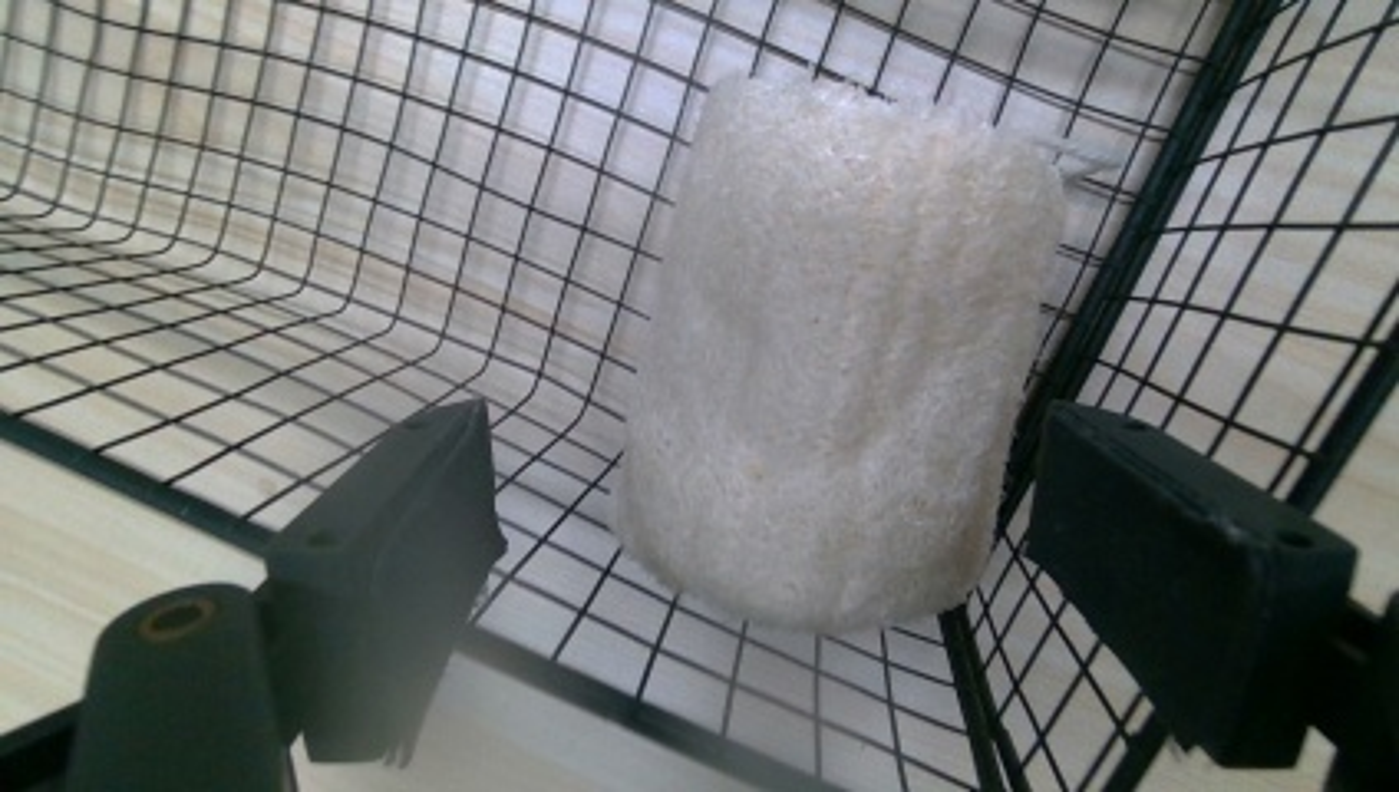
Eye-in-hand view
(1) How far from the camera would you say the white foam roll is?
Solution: About 9.8 cm.
